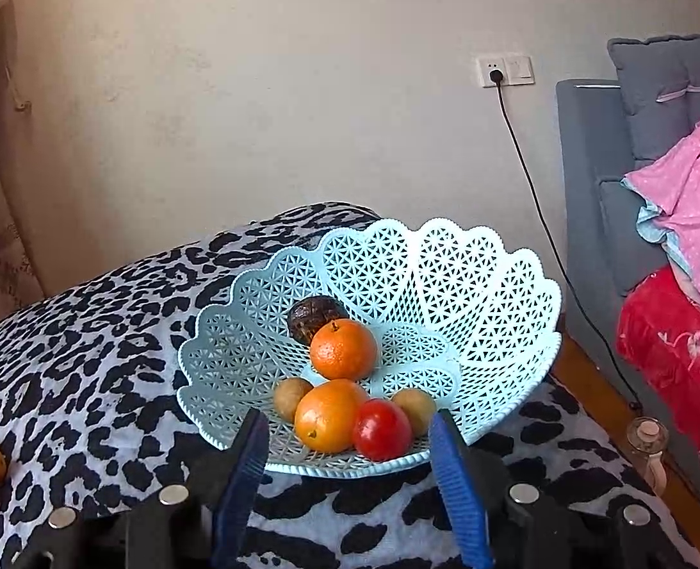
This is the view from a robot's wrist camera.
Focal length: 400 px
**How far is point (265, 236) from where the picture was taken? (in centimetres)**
52.1cm

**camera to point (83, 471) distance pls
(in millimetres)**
203mm

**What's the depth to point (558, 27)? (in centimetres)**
90.2cm

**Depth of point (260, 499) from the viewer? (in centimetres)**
17.5cm

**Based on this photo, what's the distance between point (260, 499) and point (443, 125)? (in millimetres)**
1047mm

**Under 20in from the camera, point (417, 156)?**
nope

